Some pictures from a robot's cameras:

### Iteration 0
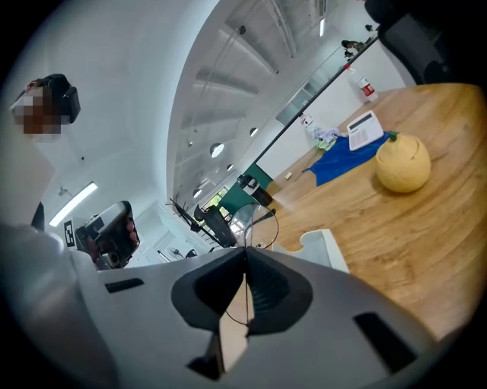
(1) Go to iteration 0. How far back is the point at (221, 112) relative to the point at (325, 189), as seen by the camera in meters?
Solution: 3.23

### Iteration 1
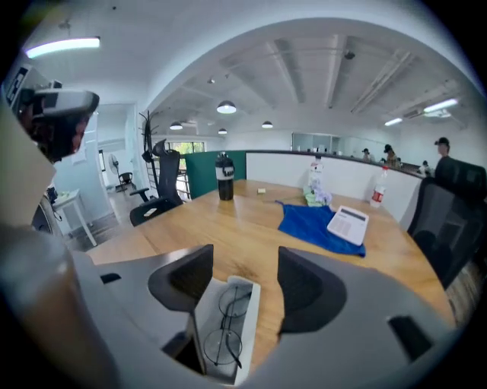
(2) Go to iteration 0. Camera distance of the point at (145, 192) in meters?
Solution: 2.60
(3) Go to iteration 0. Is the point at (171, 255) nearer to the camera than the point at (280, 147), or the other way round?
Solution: point at (280, 147)
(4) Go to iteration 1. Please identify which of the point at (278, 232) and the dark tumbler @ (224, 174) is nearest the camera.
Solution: point at (278, 232)
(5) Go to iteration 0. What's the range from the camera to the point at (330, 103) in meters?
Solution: 0.46
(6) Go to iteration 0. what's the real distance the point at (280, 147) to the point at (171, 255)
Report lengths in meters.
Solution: 4.78
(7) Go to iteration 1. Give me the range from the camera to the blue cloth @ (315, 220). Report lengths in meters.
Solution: 0.35
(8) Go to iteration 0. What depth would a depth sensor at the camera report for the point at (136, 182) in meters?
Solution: 2.42
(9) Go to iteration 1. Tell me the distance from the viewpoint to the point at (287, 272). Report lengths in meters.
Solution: 0.07
